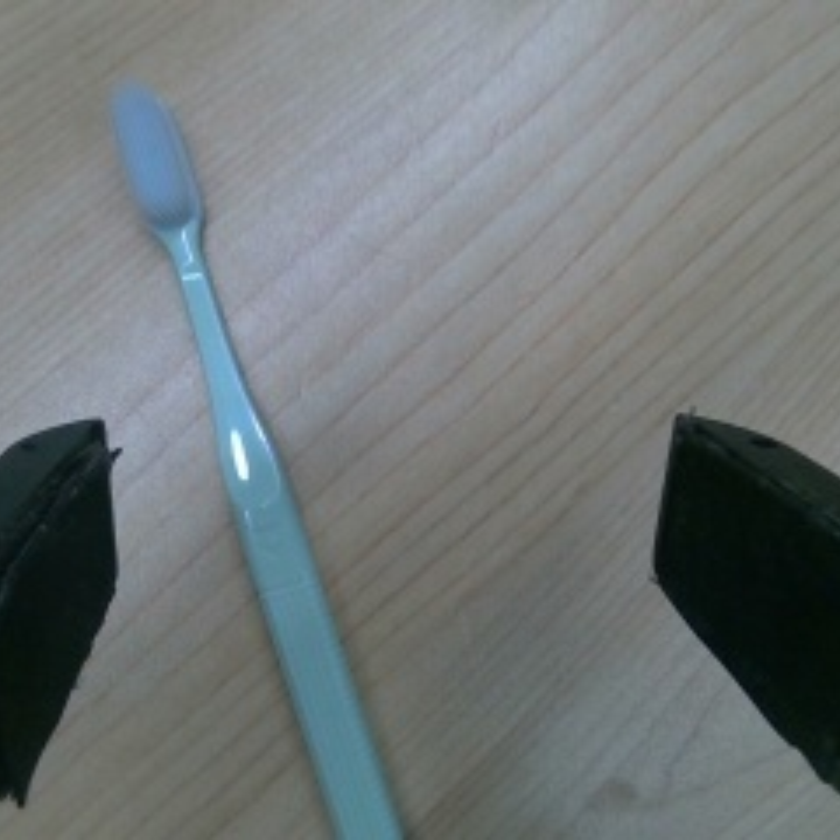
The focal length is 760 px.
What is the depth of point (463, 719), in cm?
15.7
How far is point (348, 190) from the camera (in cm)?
16.1
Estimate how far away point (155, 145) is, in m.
0.155
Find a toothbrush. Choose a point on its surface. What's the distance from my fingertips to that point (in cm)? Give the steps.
Where the fingertips would meet: at (373, 470), depth ≈ 11.4 cm
Toothbrush: at (152, 145), depth ≈ 15.4 cm
Ahead = object depth - fingertip depth = 15.4 - 11.4 = 4.0 cm
Right of the fingertips ≈ -4.1 cm
Down from the fingertips ≈ -6.4 cm
Distance = sqrt(ahead^2 + right^2 + down^2) = sqrt(4.0^2 + (-4.1)^2 + (-6.4)^2) = 8.6 cm
